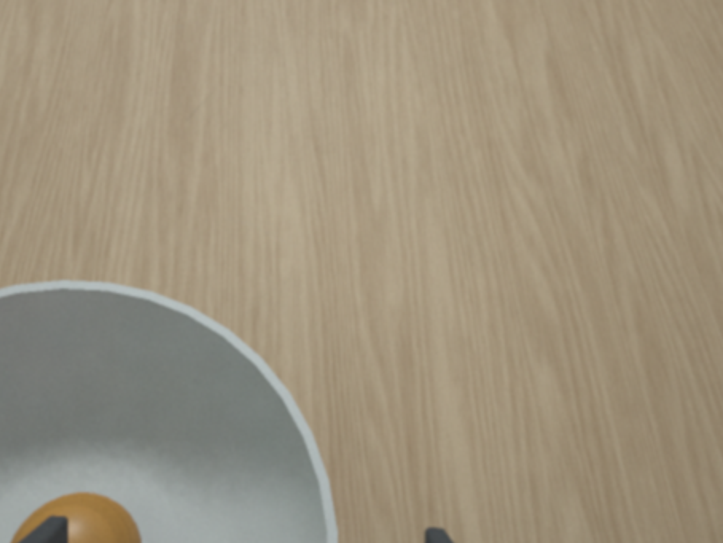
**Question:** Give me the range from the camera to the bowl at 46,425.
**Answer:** around 19.7 centimeters

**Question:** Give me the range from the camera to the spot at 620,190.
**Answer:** around 30.8 centimeters

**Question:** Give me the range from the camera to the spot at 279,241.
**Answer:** around 25.8 centimeters

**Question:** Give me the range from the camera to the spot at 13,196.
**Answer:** around 24.5 centimeters

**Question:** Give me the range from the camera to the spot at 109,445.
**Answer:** around 19.9 centimeters

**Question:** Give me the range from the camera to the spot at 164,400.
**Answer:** around 20.2 centimeters

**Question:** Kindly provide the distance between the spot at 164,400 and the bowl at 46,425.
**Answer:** around 4.5 centimeters

